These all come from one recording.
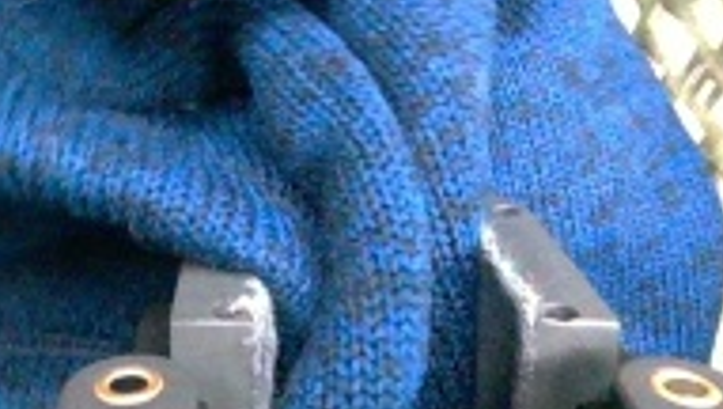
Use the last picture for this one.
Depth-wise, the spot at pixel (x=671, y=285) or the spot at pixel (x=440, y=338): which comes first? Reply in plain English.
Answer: It's the spot at pixel (x=440, y=338).
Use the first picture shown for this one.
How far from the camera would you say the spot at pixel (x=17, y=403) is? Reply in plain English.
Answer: 90 millimeters, roughly.
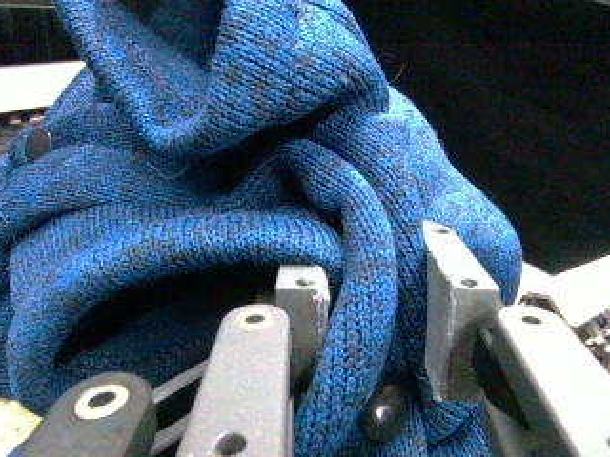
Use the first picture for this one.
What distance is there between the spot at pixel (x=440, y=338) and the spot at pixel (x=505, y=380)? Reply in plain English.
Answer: Somewhere around 10 millimeters.
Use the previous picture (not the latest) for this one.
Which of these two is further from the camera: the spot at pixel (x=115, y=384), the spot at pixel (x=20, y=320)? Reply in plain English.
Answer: The spot at pixel (x=20, y=320) is farther.
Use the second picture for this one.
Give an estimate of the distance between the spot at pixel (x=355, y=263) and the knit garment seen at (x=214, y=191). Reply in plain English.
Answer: It's about 38 millimeters.
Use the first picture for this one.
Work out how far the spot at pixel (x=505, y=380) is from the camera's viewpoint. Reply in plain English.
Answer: Depth: 81 millimeters.
